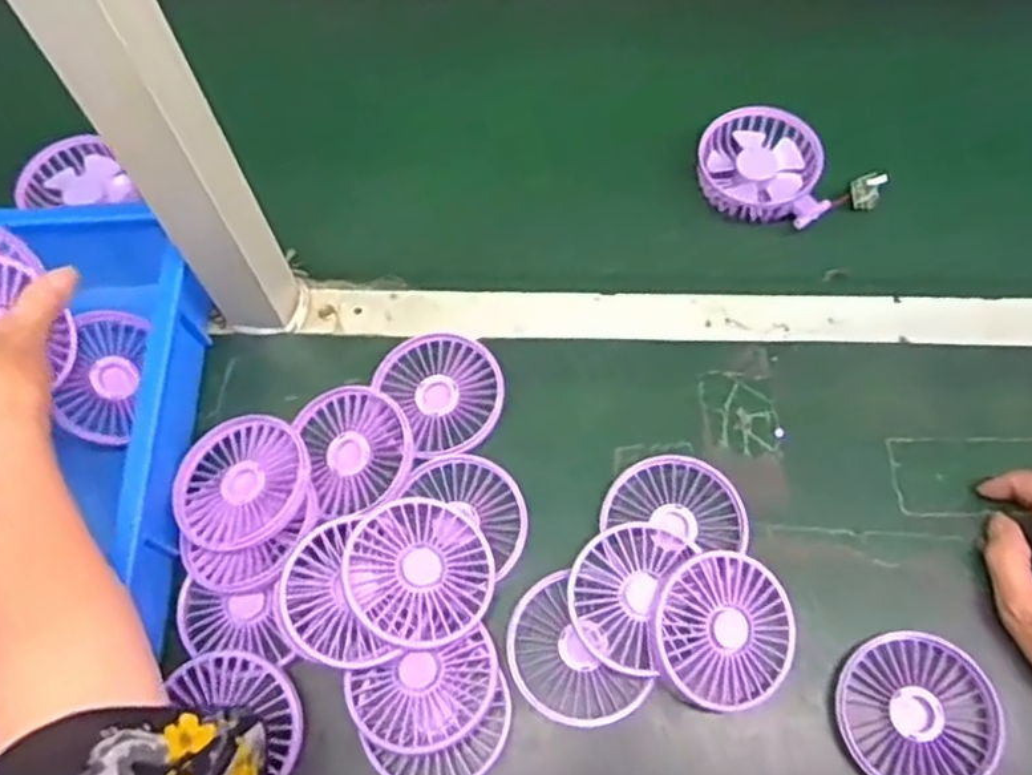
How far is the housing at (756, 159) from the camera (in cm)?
63.2
